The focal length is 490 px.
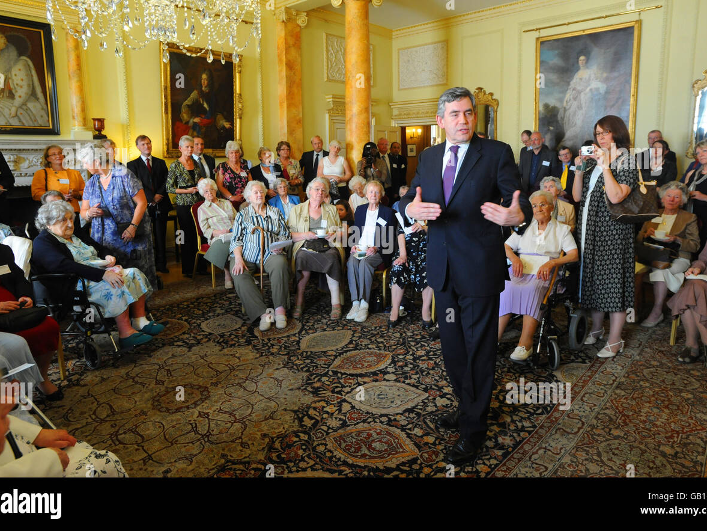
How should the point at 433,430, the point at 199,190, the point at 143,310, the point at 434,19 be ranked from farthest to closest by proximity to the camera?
the point at 434,19 → the point at 199,190 → the point at 143,310 → the point at 433,430

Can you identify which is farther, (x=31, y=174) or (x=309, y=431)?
(x=31, y=174)

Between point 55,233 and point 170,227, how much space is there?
5.00 m

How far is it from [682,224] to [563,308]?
1.49 metres

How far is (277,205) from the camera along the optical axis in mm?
6129

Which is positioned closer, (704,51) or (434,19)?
(704,51)

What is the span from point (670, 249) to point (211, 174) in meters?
6.03

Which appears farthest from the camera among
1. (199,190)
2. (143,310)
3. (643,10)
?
(643,10)

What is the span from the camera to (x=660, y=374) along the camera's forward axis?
3.68 meters

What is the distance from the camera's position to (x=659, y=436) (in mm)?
2816

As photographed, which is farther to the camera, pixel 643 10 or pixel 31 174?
pixel 643 10

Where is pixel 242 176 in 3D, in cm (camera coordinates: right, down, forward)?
(-163, -132, 728)

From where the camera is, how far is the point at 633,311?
4302mm

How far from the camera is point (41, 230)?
413 centimetres

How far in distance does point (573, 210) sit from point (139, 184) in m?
4.61

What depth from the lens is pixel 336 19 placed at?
1089 cm

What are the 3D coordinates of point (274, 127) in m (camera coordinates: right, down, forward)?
(-1.64, -2.85, 10.18)

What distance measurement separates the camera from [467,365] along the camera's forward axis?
266 cm

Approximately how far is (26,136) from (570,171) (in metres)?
8.90

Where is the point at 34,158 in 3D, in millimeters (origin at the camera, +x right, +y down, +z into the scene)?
(-4622, -1550, 7178)

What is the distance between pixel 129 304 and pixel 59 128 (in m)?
4.73

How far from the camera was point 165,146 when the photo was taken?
859cm

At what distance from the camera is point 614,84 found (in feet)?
30.9
